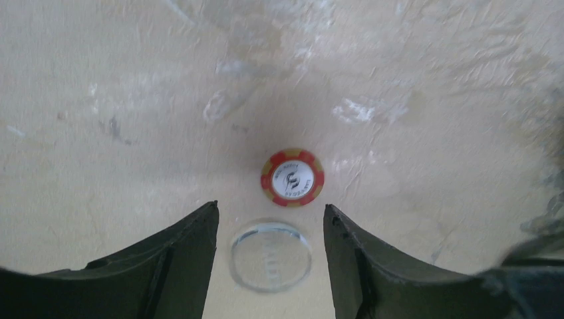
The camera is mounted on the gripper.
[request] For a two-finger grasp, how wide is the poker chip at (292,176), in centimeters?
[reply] 4.0cm.
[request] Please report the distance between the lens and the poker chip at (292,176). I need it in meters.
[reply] 0.180m.
